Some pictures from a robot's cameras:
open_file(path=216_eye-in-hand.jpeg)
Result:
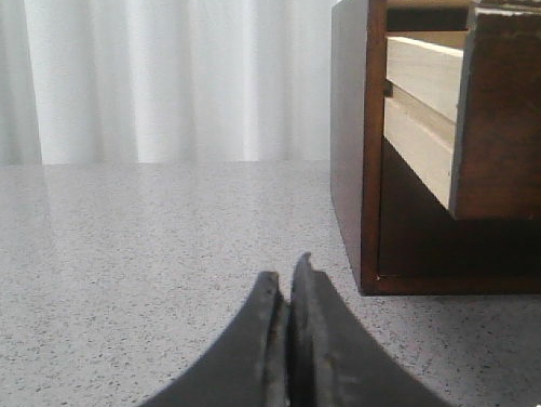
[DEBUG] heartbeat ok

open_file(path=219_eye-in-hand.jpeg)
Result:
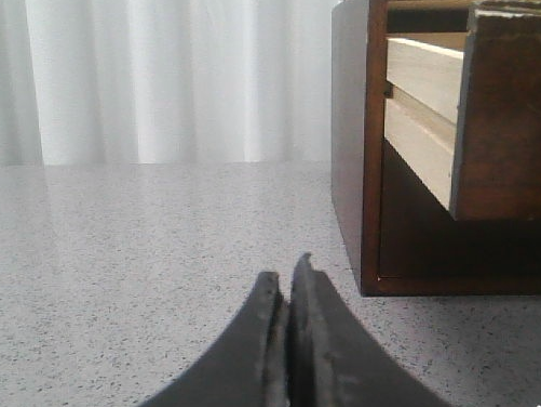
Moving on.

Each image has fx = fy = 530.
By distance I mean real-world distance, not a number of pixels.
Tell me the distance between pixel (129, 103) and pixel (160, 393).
75.1 centimetres

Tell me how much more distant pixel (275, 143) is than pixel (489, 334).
46.9 centimetres

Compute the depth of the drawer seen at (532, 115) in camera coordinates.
18.9 centimetres

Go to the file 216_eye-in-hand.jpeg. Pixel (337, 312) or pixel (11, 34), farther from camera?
pixel (11, 34)

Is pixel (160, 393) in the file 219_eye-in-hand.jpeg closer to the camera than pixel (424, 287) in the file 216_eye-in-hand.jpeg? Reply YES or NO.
YES

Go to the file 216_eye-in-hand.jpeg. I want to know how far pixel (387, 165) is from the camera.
34.8 centimetres

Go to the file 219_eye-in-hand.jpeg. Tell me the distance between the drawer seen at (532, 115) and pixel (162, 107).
65.2 centimetres

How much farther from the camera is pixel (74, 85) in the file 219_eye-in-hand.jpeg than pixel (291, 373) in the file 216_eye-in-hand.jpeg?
66.4 centimetres

